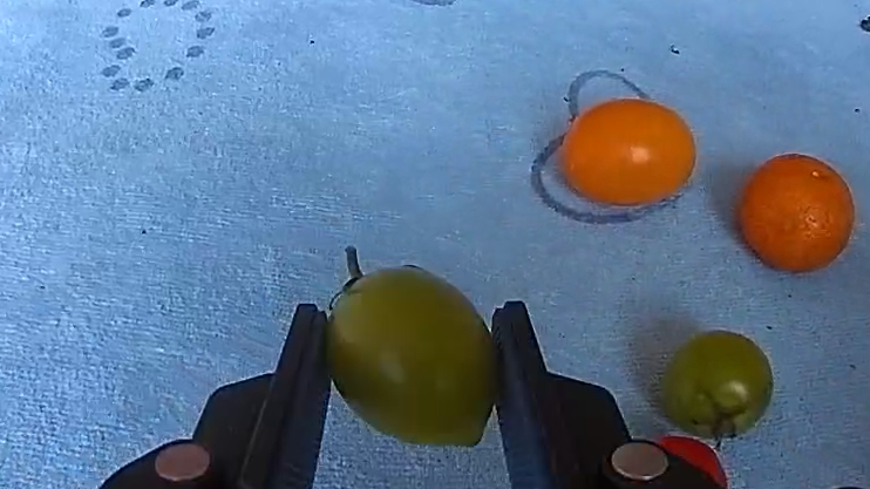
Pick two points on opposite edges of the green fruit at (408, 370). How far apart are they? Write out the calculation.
Actual span ~ 2.8 cm
Edge pixels: (390, 437), (434, 275)
Apparent span = sqrt((434 - 390)**2 + (437 - 275)**2) = 168 px
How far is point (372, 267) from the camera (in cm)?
21.2
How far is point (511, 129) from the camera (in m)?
0.261
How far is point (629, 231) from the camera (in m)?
0.227
